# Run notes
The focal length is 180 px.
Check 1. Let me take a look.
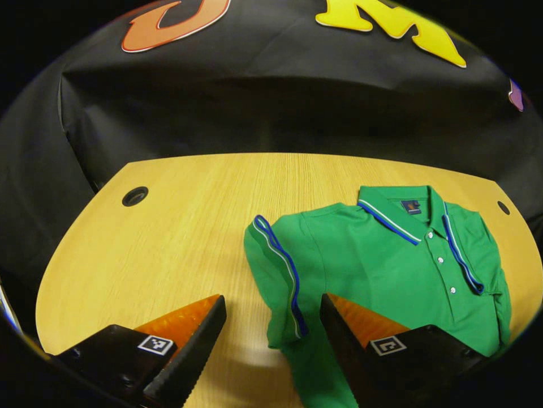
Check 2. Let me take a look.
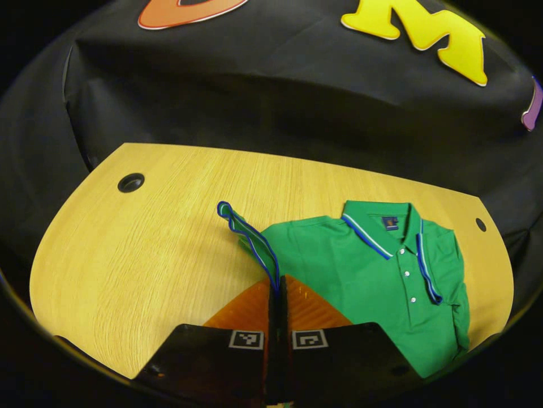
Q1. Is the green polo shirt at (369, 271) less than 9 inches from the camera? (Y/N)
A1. Y.

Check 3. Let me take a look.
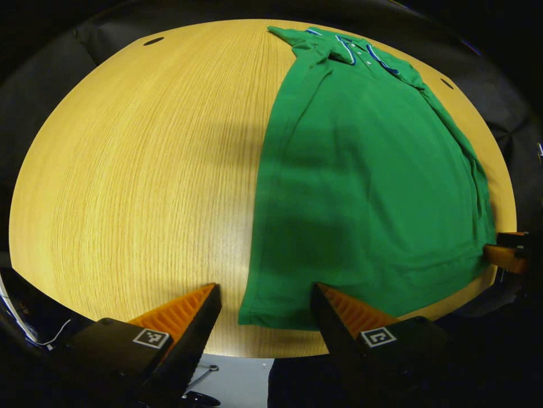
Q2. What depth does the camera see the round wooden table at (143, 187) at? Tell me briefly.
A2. The round wooden table at (143, 187) sits about 4.7 inches away.

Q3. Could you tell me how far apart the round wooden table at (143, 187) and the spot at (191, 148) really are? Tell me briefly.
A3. Around 2.1 inches, point to point.

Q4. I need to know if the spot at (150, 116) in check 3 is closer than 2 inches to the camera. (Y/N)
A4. N.

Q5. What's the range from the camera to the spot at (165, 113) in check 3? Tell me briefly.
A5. Around 5.1 inches.

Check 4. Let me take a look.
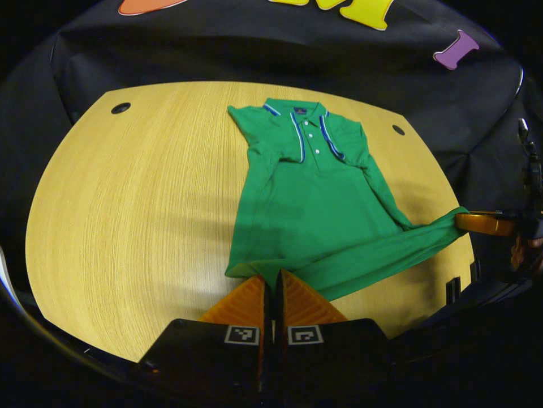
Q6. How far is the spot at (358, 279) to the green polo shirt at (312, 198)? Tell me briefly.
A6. 5.0 inches or so.

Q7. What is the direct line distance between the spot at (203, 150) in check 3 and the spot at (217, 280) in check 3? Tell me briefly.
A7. It's about 4.3 inches.

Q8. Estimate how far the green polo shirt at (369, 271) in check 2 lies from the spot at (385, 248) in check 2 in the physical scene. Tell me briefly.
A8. Roughly 1.9 inches.

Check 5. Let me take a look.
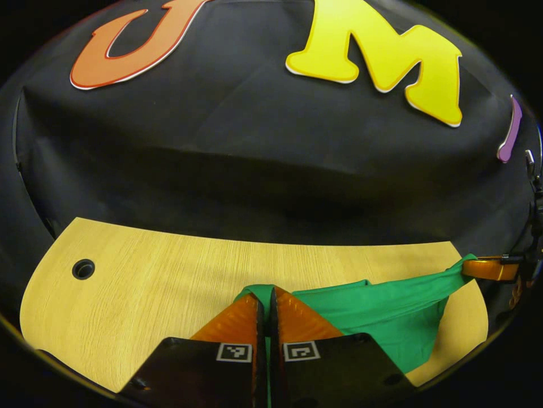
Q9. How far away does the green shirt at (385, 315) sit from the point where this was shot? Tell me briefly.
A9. Depth: 6.9 inches.

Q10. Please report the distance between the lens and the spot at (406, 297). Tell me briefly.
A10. Around 7.4 inches.

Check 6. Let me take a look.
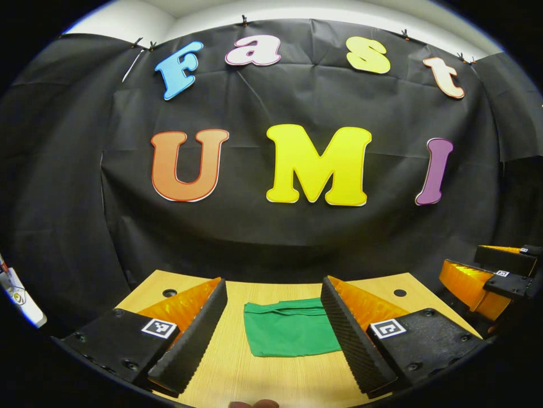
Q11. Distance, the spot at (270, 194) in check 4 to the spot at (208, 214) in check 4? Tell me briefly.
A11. They're about 3.4 inches apart.

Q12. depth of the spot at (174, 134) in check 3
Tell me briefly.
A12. Maybe 5.0 inches.

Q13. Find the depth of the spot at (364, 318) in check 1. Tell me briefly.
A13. I'd estimate 3.2 inches.

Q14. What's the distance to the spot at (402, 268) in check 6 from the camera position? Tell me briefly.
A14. Maybe 22.8 inches.

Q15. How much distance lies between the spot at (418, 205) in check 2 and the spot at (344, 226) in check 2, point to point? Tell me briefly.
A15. I get 10.0 inches.

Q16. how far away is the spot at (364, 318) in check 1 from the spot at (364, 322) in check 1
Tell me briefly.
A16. Best guess: 0.2 inches.

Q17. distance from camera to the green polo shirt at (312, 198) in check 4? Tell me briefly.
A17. 8.9 inches or so.

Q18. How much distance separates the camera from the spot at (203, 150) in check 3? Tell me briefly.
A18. I'd say 5.0 inches.

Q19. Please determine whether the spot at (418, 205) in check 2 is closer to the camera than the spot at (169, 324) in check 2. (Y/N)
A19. N.

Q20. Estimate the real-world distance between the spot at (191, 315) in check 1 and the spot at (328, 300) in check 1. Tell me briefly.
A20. Roughly 3.9 inches in a straight line.

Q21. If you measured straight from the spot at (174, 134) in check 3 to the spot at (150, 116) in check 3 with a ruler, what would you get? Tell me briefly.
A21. I'd say 1.9 inches.

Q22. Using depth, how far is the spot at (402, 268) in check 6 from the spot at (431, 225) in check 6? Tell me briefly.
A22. Straight line: 9.6 inches.

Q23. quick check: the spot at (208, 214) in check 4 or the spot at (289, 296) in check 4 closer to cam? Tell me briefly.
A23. The closer one is the spot at (289, 296) in check 4.

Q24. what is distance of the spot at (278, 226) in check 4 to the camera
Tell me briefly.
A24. The spot at (278, 226) in check 4 sits about 8.0 inches away.

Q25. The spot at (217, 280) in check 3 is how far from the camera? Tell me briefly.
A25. Looks like 4.5 inches.

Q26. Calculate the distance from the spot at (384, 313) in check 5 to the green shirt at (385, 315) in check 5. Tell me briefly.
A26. Approximately 0.2 inches.

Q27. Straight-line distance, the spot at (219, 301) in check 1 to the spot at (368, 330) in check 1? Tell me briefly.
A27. About 4.2 inches, straight-line.

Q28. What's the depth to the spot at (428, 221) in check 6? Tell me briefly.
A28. I'd say 20.5 inches.

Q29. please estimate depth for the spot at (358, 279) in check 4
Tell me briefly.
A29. 6.8 inches or so.

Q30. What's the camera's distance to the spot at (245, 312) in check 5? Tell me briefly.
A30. Depth: 3.1 inches.

